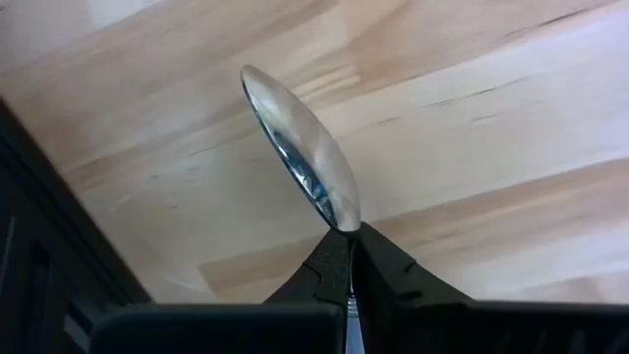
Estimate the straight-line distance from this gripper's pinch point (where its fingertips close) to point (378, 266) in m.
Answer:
0.037

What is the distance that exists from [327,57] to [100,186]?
96 millimetres

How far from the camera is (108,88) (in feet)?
0.330

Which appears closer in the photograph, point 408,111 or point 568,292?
point 408,111

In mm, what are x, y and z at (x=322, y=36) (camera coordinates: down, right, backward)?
(-40, 2, -89)

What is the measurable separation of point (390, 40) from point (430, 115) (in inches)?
0.99

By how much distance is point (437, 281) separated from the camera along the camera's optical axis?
2.60 inches

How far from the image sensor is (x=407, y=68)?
9.1 centimetres

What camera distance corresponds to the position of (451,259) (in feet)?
0.397

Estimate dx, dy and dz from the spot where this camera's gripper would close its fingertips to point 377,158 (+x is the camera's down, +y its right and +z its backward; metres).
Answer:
(-0.026, 0.010, 0.005)

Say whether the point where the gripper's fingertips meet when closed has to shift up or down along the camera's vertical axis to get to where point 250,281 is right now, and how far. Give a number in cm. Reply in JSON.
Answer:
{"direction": "down", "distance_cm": 2.4}

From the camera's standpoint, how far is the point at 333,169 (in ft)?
0.316

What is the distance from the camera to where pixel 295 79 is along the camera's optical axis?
0.095m

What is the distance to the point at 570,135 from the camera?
0.095 m

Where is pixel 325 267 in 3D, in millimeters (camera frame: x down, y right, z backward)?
(20, 2, -73)

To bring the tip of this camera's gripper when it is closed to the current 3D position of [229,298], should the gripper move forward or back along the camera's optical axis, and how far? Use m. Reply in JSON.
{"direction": "forward", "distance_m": 0.031}

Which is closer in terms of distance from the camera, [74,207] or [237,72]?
[237,72]

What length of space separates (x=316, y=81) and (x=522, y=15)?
5.7cm

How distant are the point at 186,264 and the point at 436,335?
0.116 metres

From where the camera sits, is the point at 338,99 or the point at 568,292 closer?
the point at 338,99

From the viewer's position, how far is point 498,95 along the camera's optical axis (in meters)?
0.092

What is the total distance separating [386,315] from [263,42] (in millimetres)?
77

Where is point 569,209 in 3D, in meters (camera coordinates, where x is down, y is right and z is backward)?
(0.010, 0.086, -0.107)

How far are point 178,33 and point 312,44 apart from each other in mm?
39

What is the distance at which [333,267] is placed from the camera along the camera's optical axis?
73 mm
